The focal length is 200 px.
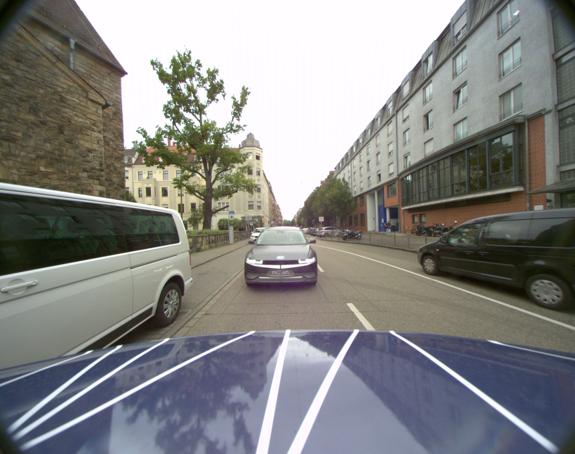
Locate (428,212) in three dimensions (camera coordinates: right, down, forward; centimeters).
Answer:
(1410, -166, 2029)

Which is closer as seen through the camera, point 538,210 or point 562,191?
point 562,191

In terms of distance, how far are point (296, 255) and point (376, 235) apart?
23883 millimetres

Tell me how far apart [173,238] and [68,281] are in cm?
182

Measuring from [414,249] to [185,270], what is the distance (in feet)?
45.1

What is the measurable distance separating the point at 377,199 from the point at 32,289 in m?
35.3

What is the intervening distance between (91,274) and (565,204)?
62.6ft

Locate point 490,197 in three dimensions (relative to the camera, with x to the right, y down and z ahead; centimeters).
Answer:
(1403, -222, 1402)

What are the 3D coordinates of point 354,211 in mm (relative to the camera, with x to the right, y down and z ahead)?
(11853, -3209, 36441)

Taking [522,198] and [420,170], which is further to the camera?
[420,170]

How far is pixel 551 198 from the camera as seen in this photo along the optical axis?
35.6ft

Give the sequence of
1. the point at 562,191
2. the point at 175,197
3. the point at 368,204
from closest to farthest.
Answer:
the point at 562,191, the point at 368,204, the point at 175,197

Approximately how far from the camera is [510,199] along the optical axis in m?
12.8

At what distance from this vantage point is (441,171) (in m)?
17.3

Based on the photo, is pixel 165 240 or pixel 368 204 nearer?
pixel 165 240

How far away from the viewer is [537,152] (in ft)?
37.3

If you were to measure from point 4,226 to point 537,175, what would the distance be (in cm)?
1911

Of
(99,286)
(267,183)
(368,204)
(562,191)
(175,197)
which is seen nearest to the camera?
(99,286)

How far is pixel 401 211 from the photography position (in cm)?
2525

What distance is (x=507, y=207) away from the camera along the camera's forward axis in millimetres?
13043

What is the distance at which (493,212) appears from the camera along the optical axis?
547 inches

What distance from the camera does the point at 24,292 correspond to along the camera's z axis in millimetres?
1480

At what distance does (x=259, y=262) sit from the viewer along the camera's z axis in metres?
4.92
